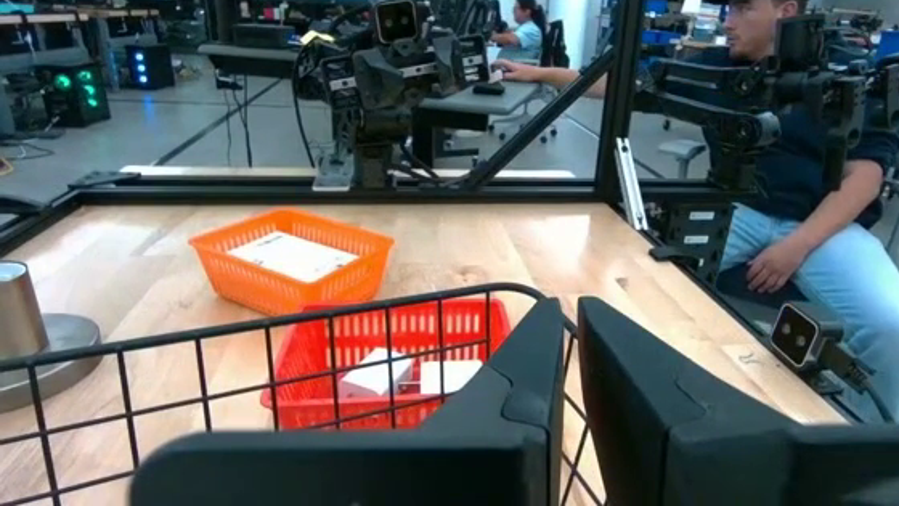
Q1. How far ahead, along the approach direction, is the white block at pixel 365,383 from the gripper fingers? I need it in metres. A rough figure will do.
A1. 0.20 metres forward.

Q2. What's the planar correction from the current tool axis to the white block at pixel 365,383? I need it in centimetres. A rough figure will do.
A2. Move 11 centimetres left and 17 centimetres down.

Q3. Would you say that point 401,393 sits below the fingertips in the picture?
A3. Yes.

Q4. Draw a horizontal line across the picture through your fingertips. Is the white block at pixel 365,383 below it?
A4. Yes.

